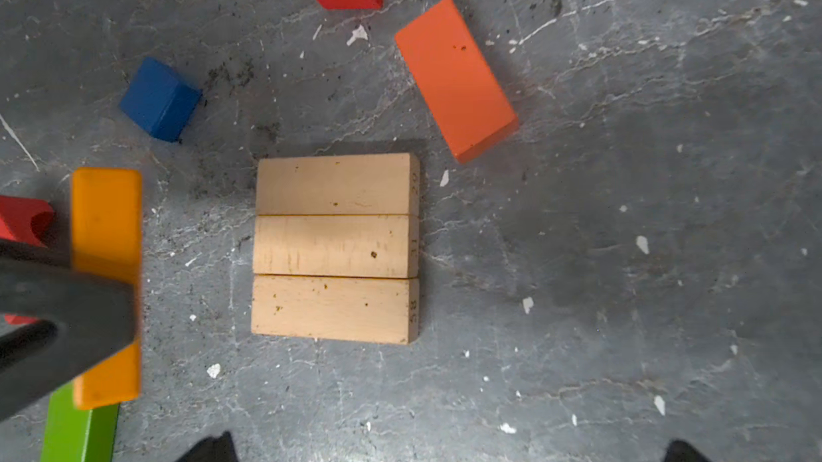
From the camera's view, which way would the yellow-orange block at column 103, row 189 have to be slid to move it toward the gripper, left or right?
right

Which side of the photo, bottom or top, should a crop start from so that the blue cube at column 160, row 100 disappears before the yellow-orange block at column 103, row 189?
top

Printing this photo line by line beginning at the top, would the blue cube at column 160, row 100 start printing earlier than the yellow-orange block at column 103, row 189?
yes

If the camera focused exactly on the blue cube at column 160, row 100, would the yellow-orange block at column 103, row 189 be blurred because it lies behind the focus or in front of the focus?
in front of the focus

